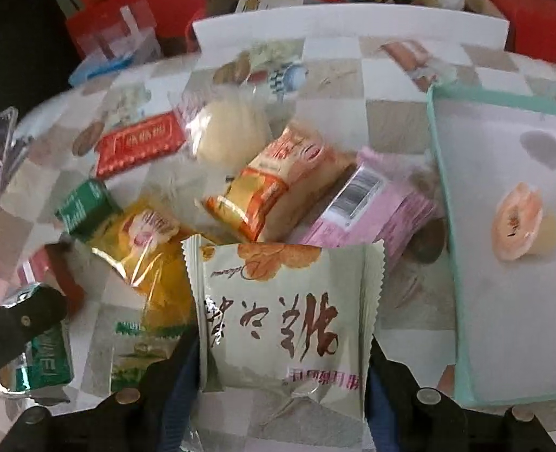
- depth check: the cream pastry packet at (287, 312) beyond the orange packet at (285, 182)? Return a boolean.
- False
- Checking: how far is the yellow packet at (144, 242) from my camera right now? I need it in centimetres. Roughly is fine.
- 18 cm.
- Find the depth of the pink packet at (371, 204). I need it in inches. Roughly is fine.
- 7 in.
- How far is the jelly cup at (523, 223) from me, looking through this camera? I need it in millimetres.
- 153 mm.
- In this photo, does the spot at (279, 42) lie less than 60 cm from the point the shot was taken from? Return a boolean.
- True
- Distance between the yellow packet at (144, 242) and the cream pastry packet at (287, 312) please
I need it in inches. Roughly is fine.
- 4 in.
